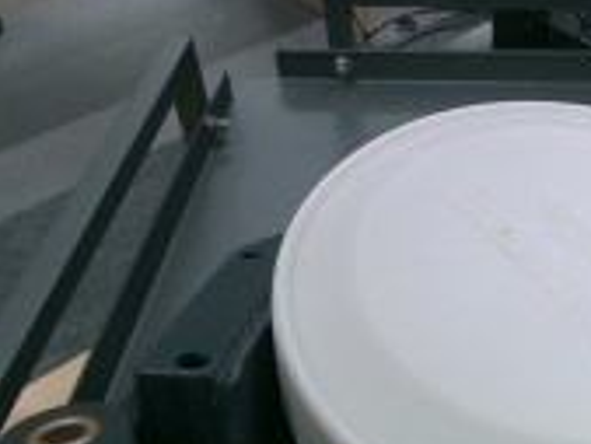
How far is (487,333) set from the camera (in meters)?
0.066

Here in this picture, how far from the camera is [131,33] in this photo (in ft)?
6.899

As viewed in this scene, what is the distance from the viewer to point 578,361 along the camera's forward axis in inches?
2.46

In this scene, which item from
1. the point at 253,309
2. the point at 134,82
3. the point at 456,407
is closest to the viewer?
the point at 456,407

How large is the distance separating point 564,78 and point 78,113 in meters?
1.585

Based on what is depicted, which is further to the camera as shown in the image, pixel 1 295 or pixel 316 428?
pixel 1 295

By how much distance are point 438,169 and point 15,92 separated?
1.998 metres

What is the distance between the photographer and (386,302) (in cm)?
7.0

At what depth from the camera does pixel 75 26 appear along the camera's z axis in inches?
85.11

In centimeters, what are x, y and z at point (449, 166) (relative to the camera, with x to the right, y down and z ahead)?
(1.7, -0.6, 8.3)

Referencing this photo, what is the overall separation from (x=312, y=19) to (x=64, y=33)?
0.640 metres

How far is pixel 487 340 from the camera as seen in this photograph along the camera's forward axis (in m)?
0.066

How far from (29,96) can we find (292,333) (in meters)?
1.981

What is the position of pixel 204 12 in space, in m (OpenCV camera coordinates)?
(-0.232, -0.564, 2.149)

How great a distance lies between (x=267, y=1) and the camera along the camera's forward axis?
2.158m

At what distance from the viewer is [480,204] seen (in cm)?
7.8

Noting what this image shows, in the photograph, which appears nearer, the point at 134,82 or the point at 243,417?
the point at 243,417
